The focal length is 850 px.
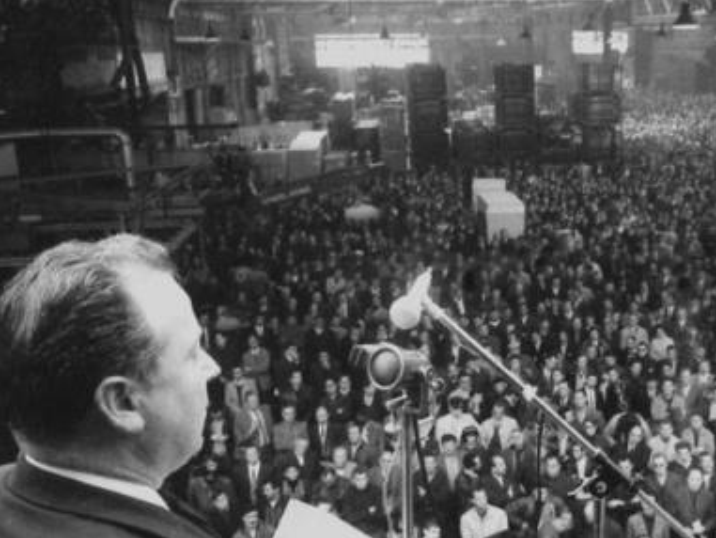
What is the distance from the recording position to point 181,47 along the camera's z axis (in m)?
31.4

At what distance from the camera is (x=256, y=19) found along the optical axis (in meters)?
39.7

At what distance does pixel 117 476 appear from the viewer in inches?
57.2

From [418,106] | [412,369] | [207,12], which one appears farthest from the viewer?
[207,12]

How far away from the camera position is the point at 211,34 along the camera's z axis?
2689 cm

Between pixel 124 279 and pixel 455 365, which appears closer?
pixel 124 279

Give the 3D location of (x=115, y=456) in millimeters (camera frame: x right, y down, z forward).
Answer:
(-385, 303, 1445)

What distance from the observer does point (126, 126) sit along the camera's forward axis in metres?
20.5

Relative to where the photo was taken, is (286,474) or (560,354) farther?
(560,354)

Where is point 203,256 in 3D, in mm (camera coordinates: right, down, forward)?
(-2786, -228, 16328)

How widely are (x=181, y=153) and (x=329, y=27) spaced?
24.8 metres

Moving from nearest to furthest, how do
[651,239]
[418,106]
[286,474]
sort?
[286,474]
[651,239]
[418,106]

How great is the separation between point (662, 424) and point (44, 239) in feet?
36.5

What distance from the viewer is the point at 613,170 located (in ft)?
76.7

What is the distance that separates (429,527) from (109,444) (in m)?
6.13

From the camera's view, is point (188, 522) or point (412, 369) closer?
point (188, 522)

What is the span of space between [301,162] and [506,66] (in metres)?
7.15

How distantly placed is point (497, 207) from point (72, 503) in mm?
15989

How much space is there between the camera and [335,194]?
2080 cm

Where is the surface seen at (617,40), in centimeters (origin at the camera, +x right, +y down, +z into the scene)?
(1122, -988, 3549)

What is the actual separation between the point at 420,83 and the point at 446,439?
1905cm

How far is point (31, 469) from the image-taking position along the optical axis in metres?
1.46

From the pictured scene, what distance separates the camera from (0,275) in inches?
607
